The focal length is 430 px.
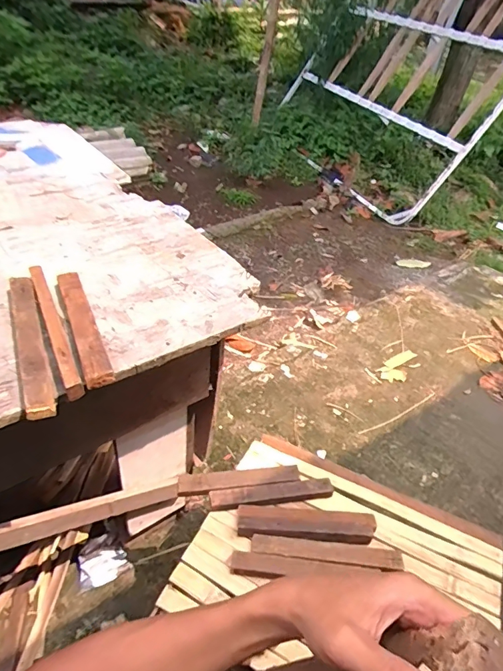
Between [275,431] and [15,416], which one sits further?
[275,431]

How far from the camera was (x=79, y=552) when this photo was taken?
108.7 cm

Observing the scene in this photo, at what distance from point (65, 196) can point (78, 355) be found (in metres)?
0.612

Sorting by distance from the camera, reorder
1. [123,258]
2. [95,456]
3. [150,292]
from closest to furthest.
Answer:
[150,292] < [123,258] < [95,456]

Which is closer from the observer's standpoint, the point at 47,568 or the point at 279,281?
the point at 47,568

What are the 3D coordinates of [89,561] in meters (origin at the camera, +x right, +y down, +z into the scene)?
(-0.405, 0.566, 1.087)

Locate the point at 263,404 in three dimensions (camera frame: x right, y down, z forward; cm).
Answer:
(4.2, 25.1, 157.4)

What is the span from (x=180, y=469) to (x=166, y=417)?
0.210 metres

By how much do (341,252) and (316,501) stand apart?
6.545 ft

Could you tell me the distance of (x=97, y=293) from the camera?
2.323 ft

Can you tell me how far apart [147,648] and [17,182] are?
3.543 ft

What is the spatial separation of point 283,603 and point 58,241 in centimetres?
77.6

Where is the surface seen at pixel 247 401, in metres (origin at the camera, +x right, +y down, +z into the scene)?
(-0.016, 0.241, 1.572)

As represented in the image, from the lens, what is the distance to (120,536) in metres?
1.128

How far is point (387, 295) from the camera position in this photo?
220.2cm

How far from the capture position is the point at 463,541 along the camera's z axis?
81.8 centimetres

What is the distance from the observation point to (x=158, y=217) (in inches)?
37.37

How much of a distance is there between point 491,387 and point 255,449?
4.008ft

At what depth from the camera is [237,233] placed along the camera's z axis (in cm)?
267.8

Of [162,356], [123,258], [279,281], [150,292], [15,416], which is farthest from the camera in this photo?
[279,281]

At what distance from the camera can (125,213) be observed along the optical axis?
3.173ft

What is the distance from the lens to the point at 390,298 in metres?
2.172

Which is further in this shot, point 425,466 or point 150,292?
point 425,466
